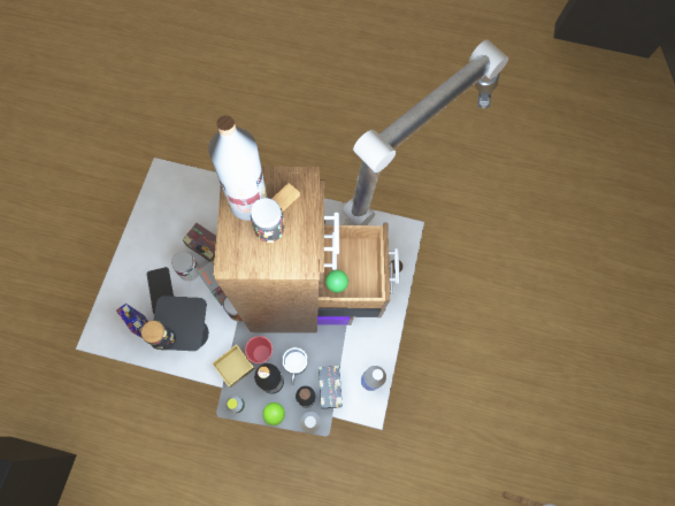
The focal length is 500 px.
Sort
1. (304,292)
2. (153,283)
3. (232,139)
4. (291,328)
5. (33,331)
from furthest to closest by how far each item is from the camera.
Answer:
(33,331) → (153,283) → (291,328) → (304,292) → (232,139)

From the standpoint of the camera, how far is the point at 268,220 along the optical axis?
40.03 inches

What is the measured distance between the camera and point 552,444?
2.340 m

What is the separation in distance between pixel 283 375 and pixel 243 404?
0.525ft

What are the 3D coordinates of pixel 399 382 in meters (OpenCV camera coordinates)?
(0.297, 0.622, 2.402)

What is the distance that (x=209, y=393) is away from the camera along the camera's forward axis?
2342mm

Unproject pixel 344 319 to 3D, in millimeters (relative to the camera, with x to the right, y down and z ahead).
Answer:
(21, 212, 1601)

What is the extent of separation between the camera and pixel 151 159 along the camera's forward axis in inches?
107.83

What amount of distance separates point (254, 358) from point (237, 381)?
9.3 cm

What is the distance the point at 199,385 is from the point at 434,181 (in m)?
1.624

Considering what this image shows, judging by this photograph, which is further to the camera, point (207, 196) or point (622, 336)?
point (622, 336)

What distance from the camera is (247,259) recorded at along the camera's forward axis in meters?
1.088

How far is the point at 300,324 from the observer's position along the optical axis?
5.086 feet

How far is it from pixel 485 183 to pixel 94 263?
2.117 meters

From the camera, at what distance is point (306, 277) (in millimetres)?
1080

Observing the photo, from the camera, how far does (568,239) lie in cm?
269.0

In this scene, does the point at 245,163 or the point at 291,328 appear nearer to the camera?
the point at 245,163
